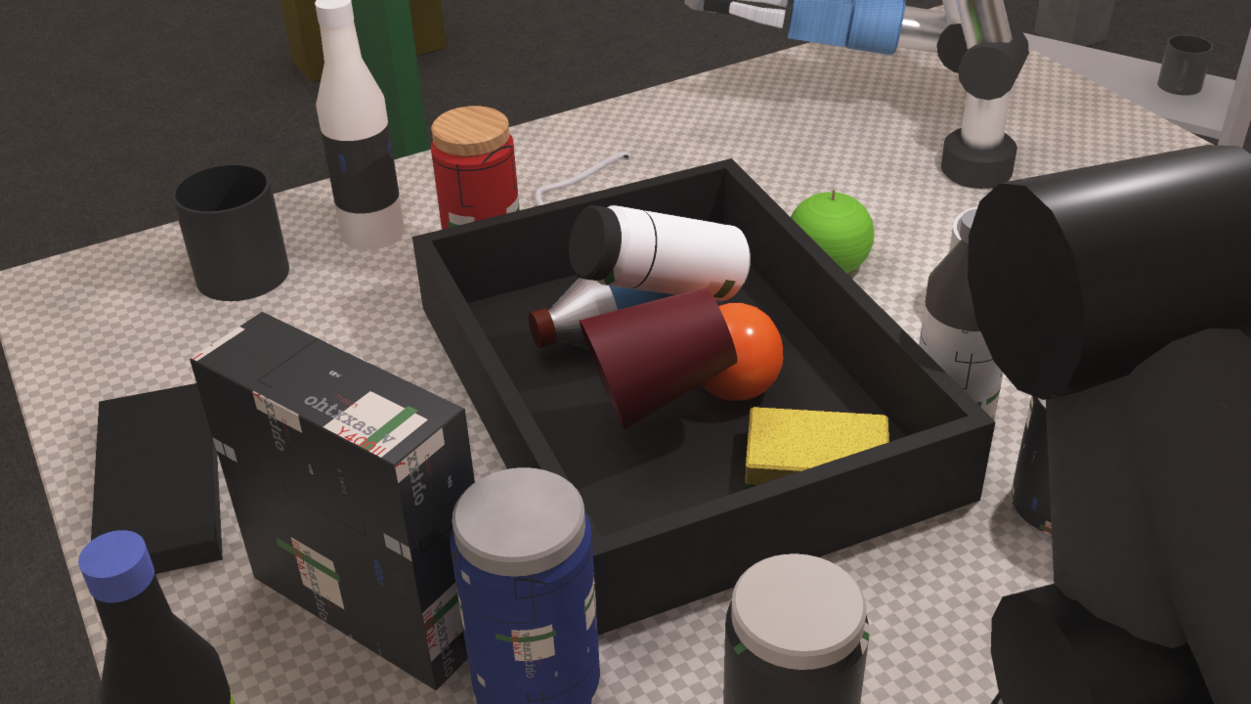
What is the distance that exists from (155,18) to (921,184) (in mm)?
2829

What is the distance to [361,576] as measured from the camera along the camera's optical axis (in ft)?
2.641

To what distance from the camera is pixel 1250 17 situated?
11.009 feet

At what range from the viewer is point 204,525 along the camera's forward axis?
92.0cm

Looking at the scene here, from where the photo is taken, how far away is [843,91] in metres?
1.451

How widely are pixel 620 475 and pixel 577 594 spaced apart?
0.780 ft

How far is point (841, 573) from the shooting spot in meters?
0.743

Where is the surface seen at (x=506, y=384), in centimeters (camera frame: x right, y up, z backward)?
(-8.6, -2.4, -94.7)

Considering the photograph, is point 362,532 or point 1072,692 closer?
point 1072,692

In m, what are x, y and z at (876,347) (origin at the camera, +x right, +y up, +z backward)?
(0.192, 0.003, -1.005)

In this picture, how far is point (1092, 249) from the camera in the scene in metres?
0.573

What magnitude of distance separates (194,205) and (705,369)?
522mm

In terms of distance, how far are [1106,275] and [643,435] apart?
487mm

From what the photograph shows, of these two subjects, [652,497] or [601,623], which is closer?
[601,623]

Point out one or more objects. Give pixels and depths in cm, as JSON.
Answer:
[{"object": "jar", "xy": [658, 251], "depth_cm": 98.3}]

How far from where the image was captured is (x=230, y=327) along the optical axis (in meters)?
1.138

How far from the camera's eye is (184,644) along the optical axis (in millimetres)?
649

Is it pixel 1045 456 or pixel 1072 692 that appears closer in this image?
pixel 1072 692
